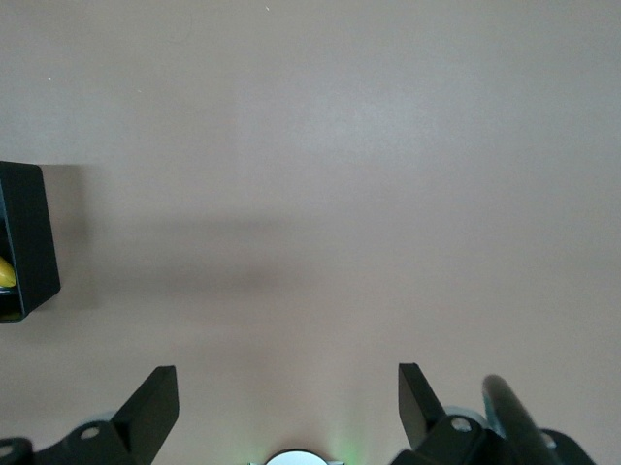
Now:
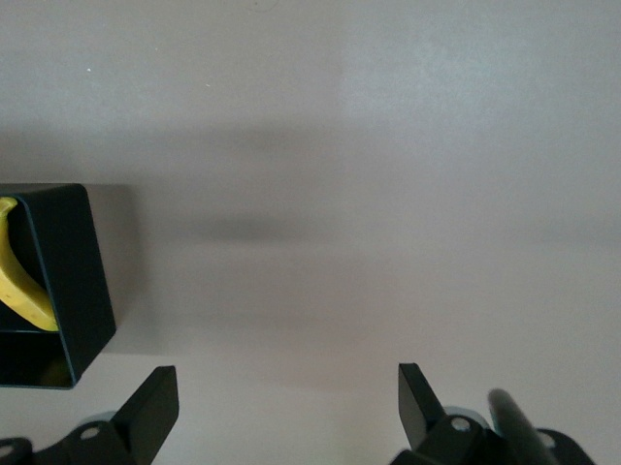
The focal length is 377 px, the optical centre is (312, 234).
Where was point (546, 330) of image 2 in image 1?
[395, 268]
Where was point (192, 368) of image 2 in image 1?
[126, 323]
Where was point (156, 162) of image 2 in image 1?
[99, 150]
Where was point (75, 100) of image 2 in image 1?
[36, 105]
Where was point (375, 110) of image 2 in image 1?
[256, 111]
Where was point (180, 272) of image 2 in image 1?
[117, 238]
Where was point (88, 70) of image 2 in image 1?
[49, 84]
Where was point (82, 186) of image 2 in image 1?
[38, 166]
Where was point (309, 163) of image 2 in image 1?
[213, 148]
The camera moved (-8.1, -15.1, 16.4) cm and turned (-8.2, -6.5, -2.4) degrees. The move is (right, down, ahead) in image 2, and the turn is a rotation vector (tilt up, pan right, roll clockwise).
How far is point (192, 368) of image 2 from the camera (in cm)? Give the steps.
Match in image 1: (126, 323)
Lens distortion: small
Corrected for the turn = (126, 323) rotated by (8.2, 6.5, 2.4) degrees = (178, 258)
Shift in y = 258 - 368 = -110 px
Pixels from centre = 258 - 234 = 24 px
Depth = (focal length × move down - pixels from centre × move ahead) / shift = (377 × (-15.1) - 24 × 16.4) / (-110) = (-5692.7 - 393.6) / (-110) = -6086.3 / (-110) = 55.3 cm
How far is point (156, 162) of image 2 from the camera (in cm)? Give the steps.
Match in image 1: (99, 150)
Lens distortion: small
Corrected for the turn = (99, 150) rotated by (8.2, 6.5, 2.4) degrees = (149, 89)
Shift in y = 89 - 162 = -73 px
Pixels from centre = 89 - 234 = -145 px
Depth = (focal length × move down - pixels from centre × move ahead) / shift = (377 × (-15.1) - (-145) × 16.4) / (-73) = (-5692.7 - (-2378)) / (-73) = -3314.7 / (-73) = 45.4 cm
